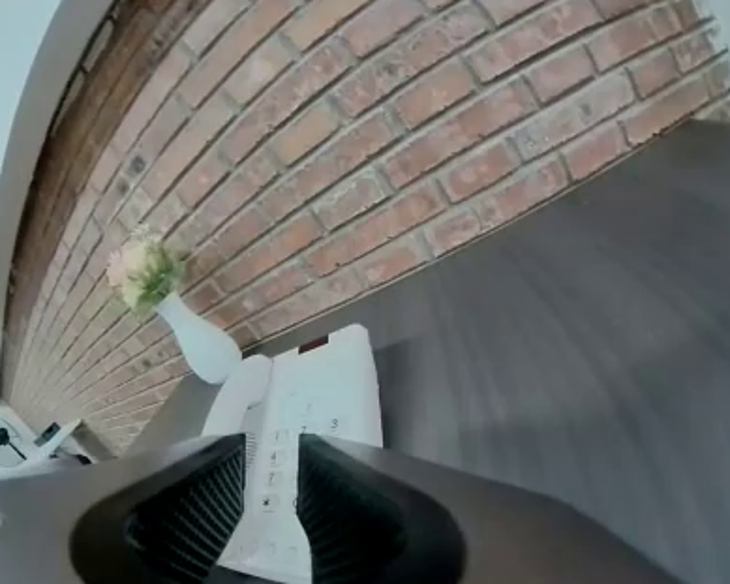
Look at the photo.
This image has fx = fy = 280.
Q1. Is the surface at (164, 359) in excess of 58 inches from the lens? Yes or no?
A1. No

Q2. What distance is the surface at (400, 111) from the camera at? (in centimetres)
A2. The depth is 37.4 centimetres.

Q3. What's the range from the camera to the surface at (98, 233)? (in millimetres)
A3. 469 millimetres, roughly.

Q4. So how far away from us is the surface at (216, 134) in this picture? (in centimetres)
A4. 38.4 centimetres, roughly.

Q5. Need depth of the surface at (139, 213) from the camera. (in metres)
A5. Somewhere near 0.447 metres.

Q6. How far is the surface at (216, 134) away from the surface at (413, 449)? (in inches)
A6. Best guess: 19.7 inches.

